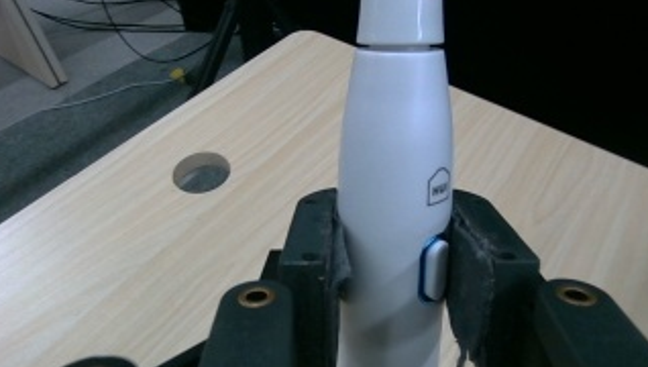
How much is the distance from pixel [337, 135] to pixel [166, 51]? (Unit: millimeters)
Approximately 1507 millimeters
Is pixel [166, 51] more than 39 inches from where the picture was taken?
Yes
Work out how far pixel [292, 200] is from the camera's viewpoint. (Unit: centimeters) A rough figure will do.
Approximately 38 centimeters
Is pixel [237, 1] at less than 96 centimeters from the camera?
No
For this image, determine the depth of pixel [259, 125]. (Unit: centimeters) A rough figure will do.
Approximately 44 centimeters
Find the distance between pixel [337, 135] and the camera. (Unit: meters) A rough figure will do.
Approximately 0.43 meters
